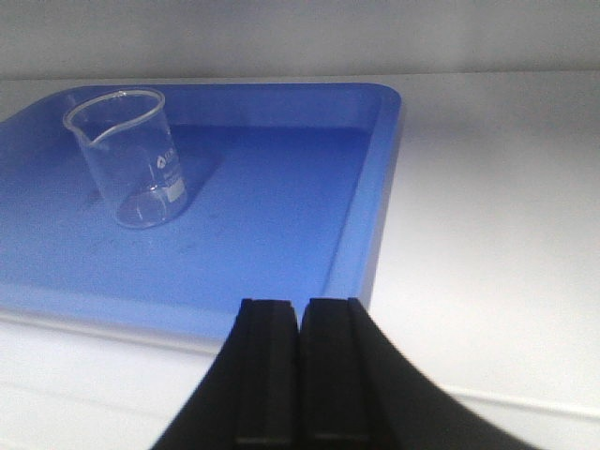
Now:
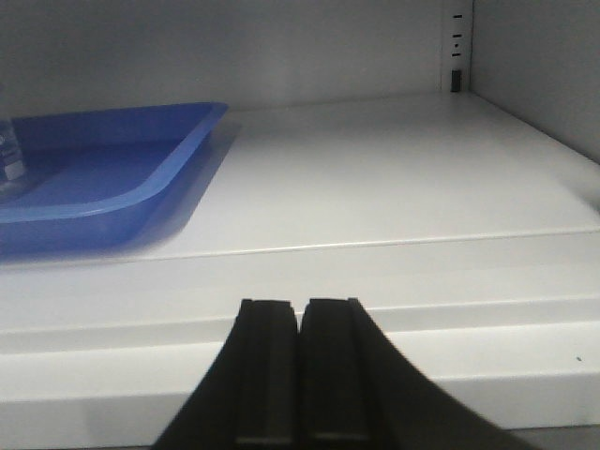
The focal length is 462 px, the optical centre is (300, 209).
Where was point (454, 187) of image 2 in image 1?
out of view
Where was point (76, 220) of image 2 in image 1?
hidden
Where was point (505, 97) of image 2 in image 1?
out of view
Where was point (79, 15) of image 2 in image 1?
out of view
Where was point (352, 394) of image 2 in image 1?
on the gripper
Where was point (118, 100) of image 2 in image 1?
[262, 54]
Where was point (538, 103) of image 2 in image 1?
out of view
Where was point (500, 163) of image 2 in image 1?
out of view
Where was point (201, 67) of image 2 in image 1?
[358, 20]
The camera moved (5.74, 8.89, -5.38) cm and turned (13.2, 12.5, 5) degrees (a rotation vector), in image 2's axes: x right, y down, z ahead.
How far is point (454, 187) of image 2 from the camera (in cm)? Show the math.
Same point in image 1: out of view, so can't triangulate
Estimated depth ≈ 27.8 cm
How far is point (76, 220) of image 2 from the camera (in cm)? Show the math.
Same point in image 1: hidden, so can't triangulate
Estimated depth ≈ 21.8 cm
